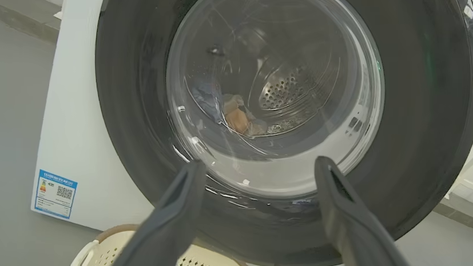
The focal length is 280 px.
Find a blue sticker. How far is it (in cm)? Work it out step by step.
Location: (56, 188)
Opposite edges: (36, 189), (73, 200)
Size in the image = √((73 − 36)² + (200 − 189)²) = 39 px
True size ≈ 6.4 cm
Depth = focal length × true size / size in the image = 280 × 6.4 / 39 = 45.9 cm
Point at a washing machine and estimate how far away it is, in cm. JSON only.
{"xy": [270, 39], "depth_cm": 41.0}
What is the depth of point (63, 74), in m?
0.381
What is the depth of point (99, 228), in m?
0.525
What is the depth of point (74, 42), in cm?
36.5
